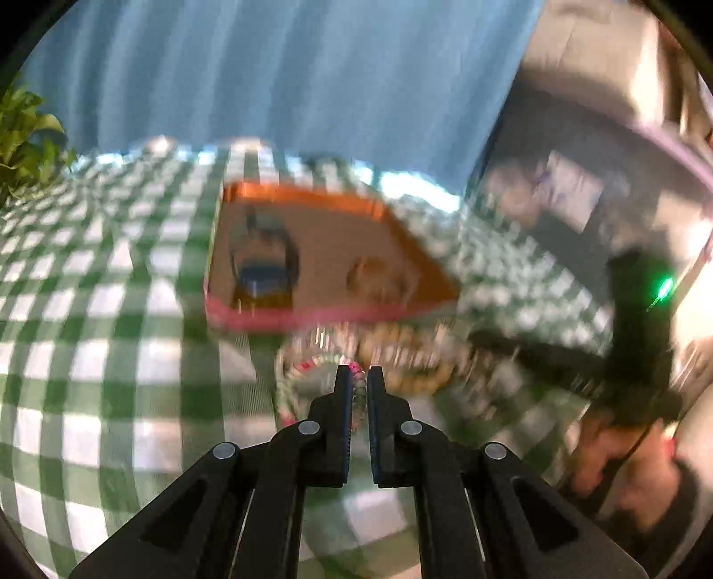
true distance point (563, 367) to point (486, 324): 17.1 cm.
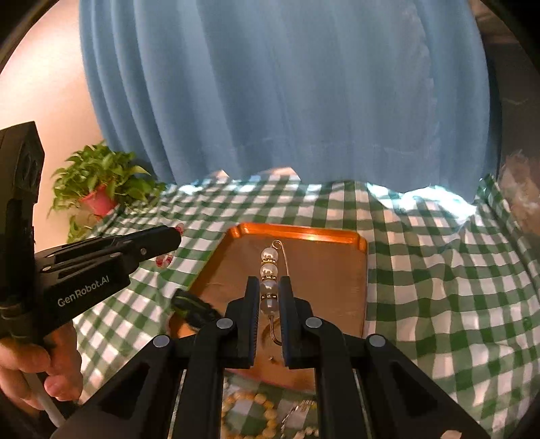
true distance point (401, 216) to point (329, 87): 28.8 cm.
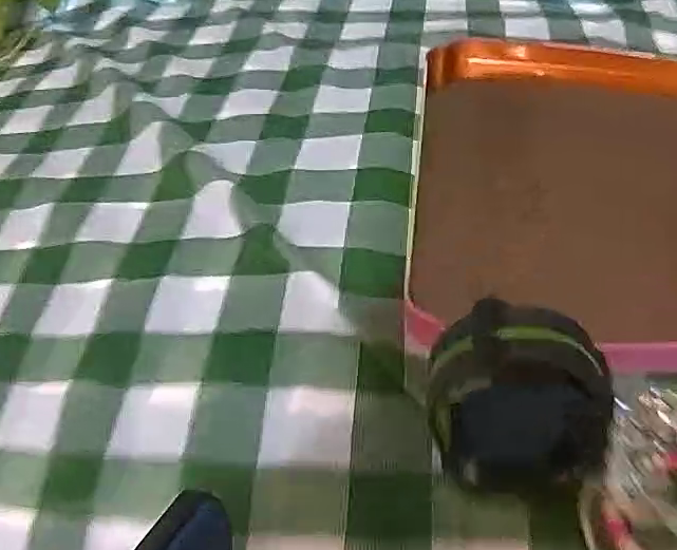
true distance point (563, 275) to point (270, 150): 17.0 cm.
